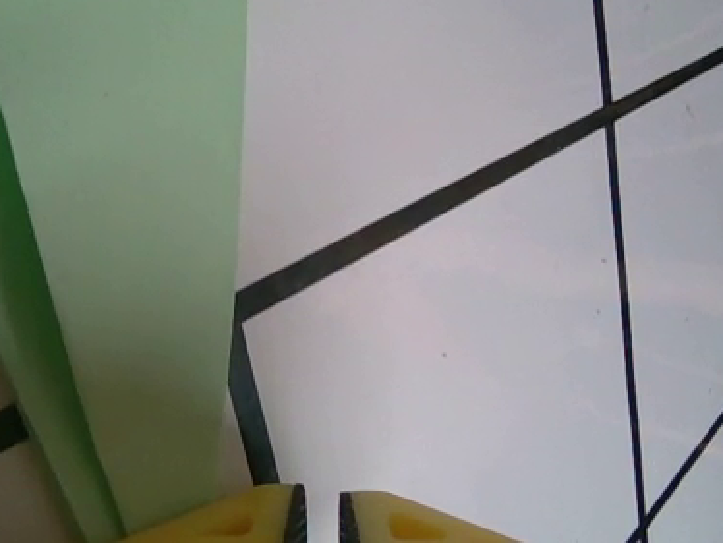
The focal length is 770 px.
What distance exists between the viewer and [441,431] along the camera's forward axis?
0.125 metres

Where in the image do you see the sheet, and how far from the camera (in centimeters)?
(84, 68), 7.2 centimeters

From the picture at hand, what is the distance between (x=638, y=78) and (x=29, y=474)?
0.142m

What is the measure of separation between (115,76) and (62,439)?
3.7 centimetres

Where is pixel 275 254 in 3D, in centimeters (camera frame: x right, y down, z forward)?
(-1.1, -0.2, 9.5)

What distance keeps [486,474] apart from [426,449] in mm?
19

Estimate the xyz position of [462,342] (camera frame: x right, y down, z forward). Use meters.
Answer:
(0.016, 0.012, 0.127)

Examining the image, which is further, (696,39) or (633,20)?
(696,39)

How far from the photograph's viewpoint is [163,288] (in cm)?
8.1

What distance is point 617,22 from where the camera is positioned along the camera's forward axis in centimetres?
15.5

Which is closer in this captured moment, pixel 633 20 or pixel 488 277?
pixel 488 277

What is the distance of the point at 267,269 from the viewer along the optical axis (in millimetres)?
94

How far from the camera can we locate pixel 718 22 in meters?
0.194

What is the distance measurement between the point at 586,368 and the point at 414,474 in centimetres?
5.6

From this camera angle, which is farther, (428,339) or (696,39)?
(696,39)

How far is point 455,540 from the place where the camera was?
7.7 cm

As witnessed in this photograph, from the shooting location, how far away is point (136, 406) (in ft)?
0.263

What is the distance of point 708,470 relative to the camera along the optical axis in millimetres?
222
